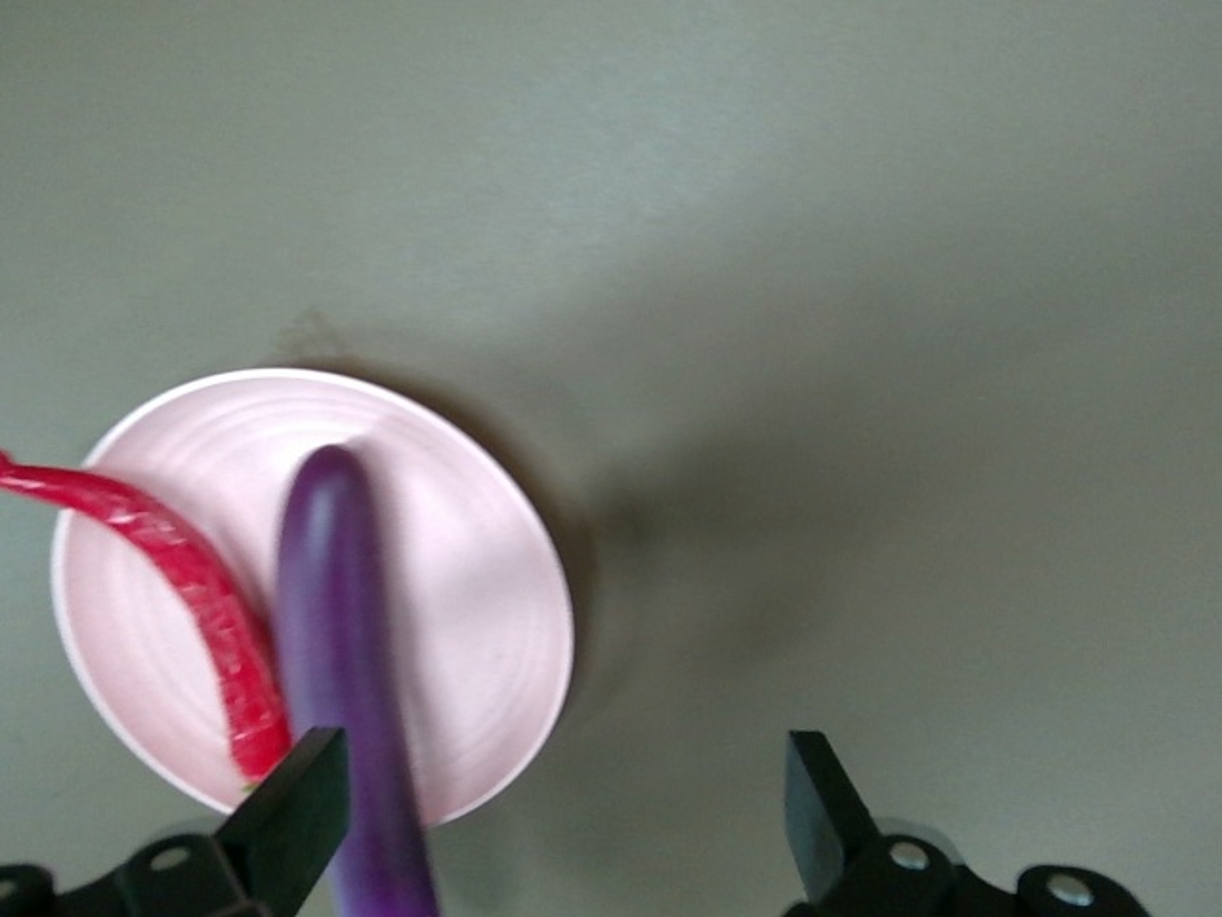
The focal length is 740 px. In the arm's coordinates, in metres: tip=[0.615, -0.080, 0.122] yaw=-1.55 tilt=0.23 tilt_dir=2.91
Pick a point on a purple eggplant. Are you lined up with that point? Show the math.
Purple eggplant: pixel (333, 631)
Where the gripper would land: (608, 523)
Error right in the image ≈ -0.099 m
Error up in the image ≈ -0.027 m
Image right, in the arm's axes = (cos(yaw), sin(yaw)) = (cos(-1.55), sin(-1.55)) = (0.021, -1.000)
Image up, in the arm's axes = (-sin(yaw), cos(yaw)) = (1.000, 0.021)
Move = error right × image right + error up × image up = -0.099 × (0.021, -1.000) + (-0.027) × (1.000, 0.021) = (-0.029, 0.098) m
Target = tip + move = (0.615, -0.080) + (-0.029, 0.098) = (0.586, 0.018) m
Length of the move = √((-0.029)² + 0.098²) = 0.102 m
Lined up (within 0.02 m)? 0.102 ≥ 0.02, so no
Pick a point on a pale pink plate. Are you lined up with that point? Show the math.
Pale pink plate: pixel (482, 625)
Where the gripper would land: (608, 523)
Error right in the image ≈ -0.051 m
Error up in the image ≈ -0.039 m
Image right, in the arm's axes = (cos(yaw), sin(yaw)) = (cos(-1.55), sin(-1.55)) = (0.021, -1.000)
Image up, in the arm's axes = (-sin(yaw), cos(yaw)) = (1.000, 0.021)
Move = error right × image right + error up × image up = -0.051 × (0.021, -1.000) + (-0.039) × (1.000, 0.021) = (-0.040, 0.050) m
Target = tip + move = (0.615, -0.080) + (-0.040, 0.050) = (0.575, -0.030) m
Length of the move = √((-0.040)² + 0.050²) = 0.064 m
Lined up (within 0.02 m)? 0.064 ≥ 0.02, so no
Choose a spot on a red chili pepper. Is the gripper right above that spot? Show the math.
Red chili pepper: pixel (172, 543)
Where the gripper would land: (608, 523)
Error right in the image ≈ -0.161 m
Error up in the image ≈ 0.002 m
Image right, in the arm's axes = (cos(yaw), sin(yaw)) = (cos(-1.55), sin(-1.55)) = (0.021, -1.000)
Image up, in the arm's axes = (-sin(yaw), cos(yaw)) = (1.000, 0.021)
Move = error right × image right + error up × image up = -0.161 × (0.021, -1.000) + 0.002 × (1.000, 0.021) = (-0.001, 0.161) m
Target = tip + move = (0.615, -0.080) + (-0.001, 0.161) = (0.614, 0.081) m
Length of the move = √((-0.001)² + 0.161²) = 0.161 m
Lined up (within 0.02 m)? 0.161 ≥ 0.02, so no
